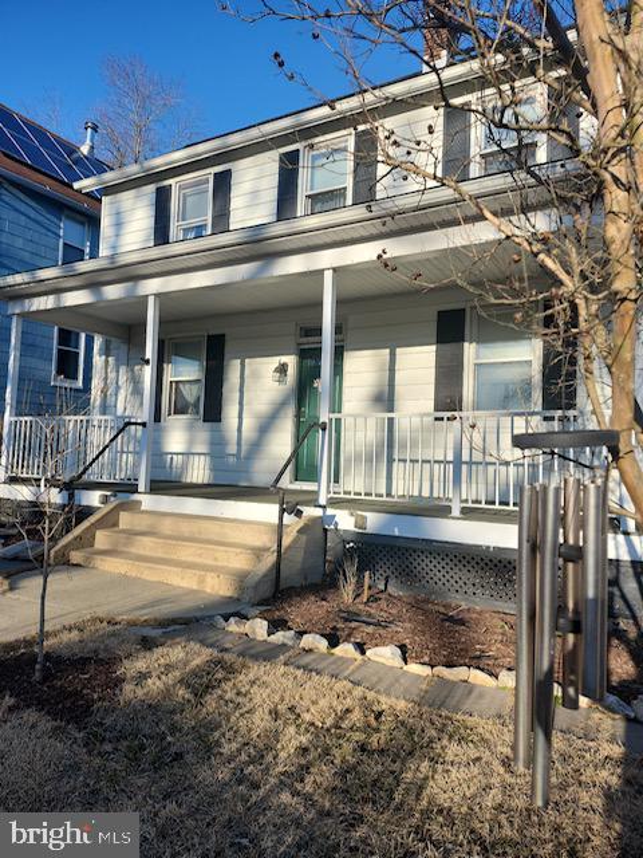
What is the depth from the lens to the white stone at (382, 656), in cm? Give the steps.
Edge pixels: (365, 652), (404, 661)
True size parallel to the image plane ≈ 24.9 cm
Size in the image = √((404 - 365)² + (661 - 652)²) = 40 px
Focal length ≈ 610 px
Depth = focal length × true size / size in the image = 610 × 24.9 / 40 = 379.7 cm
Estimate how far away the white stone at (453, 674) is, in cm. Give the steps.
Edge pixels: (432, 673), (469, 673)
True size parallel to the image plane ≈ 21.7 cm
Size in the image = 469 - 432 = 37 px
Depth = focal length × true size / size in the image = 610 × 21.7 / 37 = 357.8 cm
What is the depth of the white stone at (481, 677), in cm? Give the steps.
Edge pixels: (468, 676), (497, 681)
True size parallel to the image plane ≈ 17.1 cm
Size in the image = √((497 - 468)² + (681 - 676)²) = 29 px
Depth = focal length × true size / size in the image = 610 × 17.1 / 29 = 359.7 cm
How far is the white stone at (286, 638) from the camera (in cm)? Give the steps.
Edge pixels: (269, 635), (300, 639)
True size parallel to the image plane ≈ 21.1 cm
Size in the image = √((300 - 269)² + (639 - 635)²) = 31 px
Depth = focal length × true size / size in the image = 610 × 21.1 / 31 = 415.2 cm
